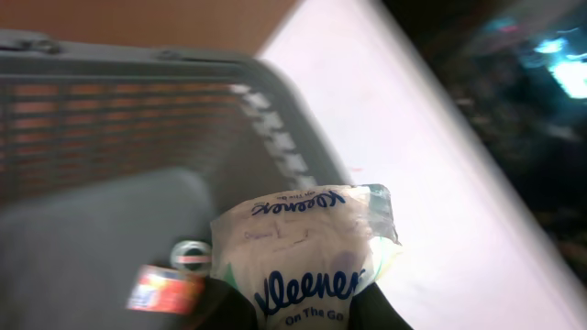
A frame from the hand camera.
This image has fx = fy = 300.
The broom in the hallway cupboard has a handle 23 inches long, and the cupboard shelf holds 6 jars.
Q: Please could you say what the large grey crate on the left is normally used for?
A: Storing or carrying things
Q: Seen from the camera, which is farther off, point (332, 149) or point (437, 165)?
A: point (332, 149)
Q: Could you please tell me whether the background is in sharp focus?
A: No, the background is quite blurry.
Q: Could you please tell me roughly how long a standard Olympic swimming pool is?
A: An Olympic swimming pool is 50 metres long.
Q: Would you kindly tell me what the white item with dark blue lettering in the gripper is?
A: It is a Kleenex On The Go tissue pack.
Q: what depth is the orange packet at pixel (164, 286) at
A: approximately 15.0 in
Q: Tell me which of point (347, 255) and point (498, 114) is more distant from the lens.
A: point (498, 114)
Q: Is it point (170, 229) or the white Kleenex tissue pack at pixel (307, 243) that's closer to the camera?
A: the white Kleenex tissue pack at pixel (307, 243)
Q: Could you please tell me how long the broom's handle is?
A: 23 inches
